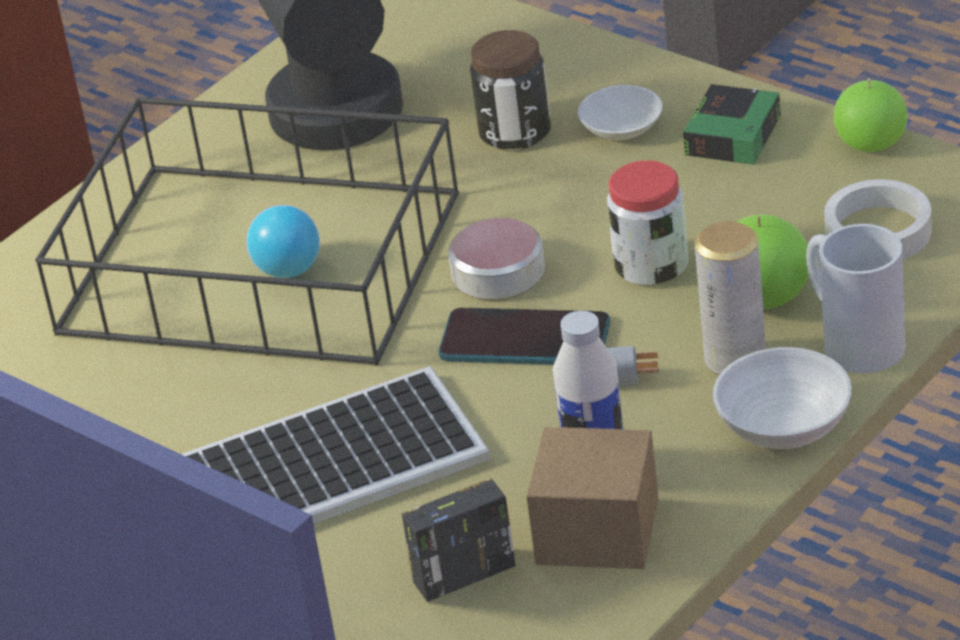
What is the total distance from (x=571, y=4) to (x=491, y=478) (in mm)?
2276

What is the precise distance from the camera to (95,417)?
208.5 cm

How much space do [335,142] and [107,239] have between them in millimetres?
244

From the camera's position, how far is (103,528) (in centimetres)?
212.6

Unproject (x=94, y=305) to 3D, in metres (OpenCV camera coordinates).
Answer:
(-0.353, -0.013, 2.842)

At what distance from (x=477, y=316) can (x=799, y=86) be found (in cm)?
176.7

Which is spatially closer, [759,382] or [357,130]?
[759,382]

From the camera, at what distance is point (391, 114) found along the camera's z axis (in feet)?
9.438

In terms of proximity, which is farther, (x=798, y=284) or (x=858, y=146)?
(x=858, y=146)

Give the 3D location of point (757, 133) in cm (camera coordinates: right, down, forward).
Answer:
(25.9, -17.4, 289.3)

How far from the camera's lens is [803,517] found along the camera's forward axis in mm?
3711

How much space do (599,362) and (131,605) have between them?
0.506 meters

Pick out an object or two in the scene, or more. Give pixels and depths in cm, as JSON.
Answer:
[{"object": "charger", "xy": [631, 364], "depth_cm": 264.6}, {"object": "jar", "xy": [510, 90], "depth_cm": 291.3}]

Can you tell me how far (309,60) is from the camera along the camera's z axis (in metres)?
2.935

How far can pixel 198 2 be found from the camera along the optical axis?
4789 mm

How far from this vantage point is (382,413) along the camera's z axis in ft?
8.683

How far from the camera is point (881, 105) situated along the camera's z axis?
2.855 metres

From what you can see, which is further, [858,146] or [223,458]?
[858,146]
